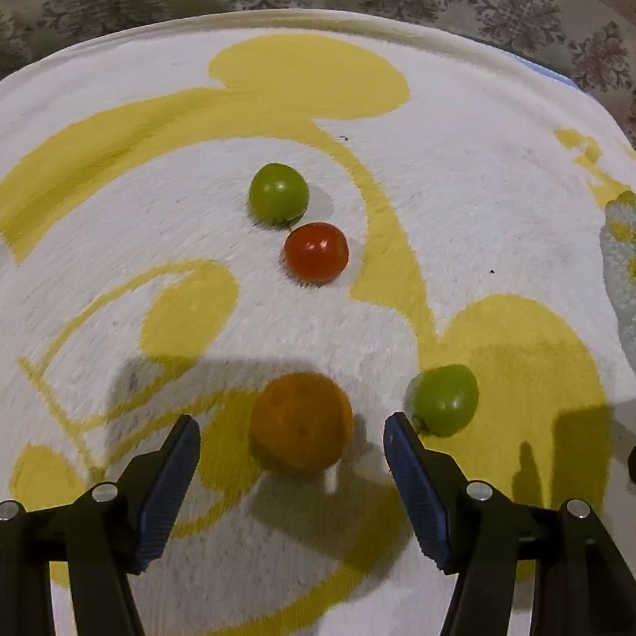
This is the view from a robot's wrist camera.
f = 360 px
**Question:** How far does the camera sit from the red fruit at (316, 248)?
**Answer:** 15.3 cm.

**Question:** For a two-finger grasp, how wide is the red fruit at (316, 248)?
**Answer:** 2.8 cm.

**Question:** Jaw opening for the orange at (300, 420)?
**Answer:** 3.7 cm.

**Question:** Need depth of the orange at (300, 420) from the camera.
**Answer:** 12.2 cm.

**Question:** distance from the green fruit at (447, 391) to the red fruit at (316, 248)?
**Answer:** 8.1 cm.

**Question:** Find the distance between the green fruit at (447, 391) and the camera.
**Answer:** 13.5 cm.

